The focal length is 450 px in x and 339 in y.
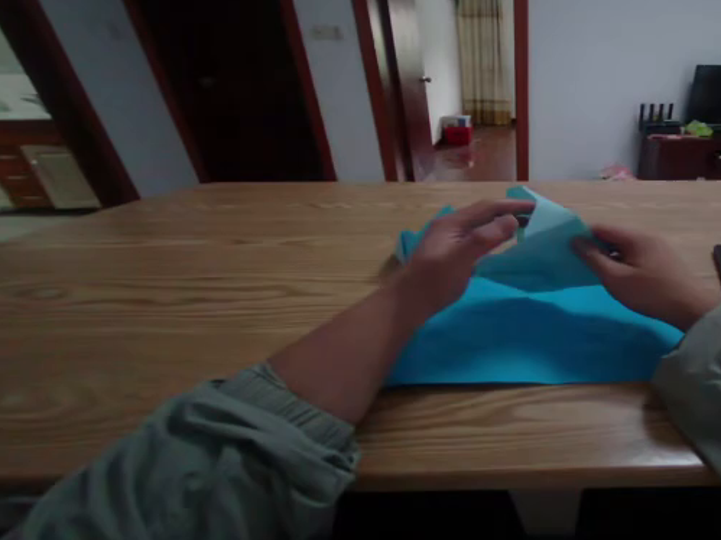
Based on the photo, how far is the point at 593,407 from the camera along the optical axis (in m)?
0.29

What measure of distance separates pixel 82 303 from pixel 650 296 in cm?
54.2

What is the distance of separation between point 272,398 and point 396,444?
0.10 m

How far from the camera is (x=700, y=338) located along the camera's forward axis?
238 millimetres

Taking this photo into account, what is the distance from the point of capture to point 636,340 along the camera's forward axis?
325 mm

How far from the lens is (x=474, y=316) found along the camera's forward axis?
1.351 feet

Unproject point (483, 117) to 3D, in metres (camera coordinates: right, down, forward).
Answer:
(1.428, -2.499, 5.302)

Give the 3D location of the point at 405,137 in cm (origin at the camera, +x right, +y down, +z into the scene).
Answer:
(24.5, -105.0, 272.7)

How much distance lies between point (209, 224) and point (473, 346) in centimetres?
52.6

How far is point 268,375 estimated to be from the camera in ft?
0.96

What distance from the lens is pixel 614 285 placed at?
0.977ft

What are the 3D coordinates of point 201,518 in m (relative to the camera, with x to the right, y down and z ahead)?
(-0.062, 0.144, 0.253)

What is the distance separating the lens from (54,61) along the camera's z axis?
2.20 m

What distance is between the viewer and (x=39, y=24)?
2.14 m

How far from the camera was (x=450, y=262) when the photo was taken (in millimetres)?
291
